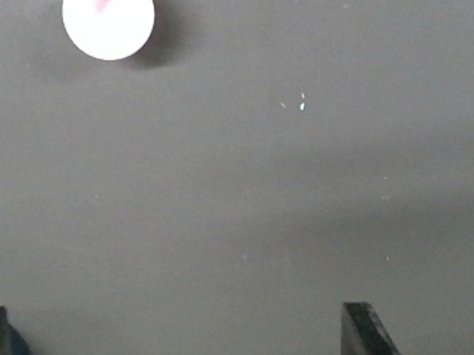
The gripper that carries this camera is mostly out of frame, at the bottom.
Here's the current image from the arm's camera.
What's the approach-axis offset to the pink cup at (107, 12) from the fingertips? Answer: 35.9 centimetres.
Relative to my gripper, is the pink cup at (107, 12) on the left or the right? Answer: Left.
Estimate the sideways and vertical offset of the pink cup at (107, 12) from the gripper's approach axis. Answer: Left: 8.5 centimetres / up: 13.4 centimetres.
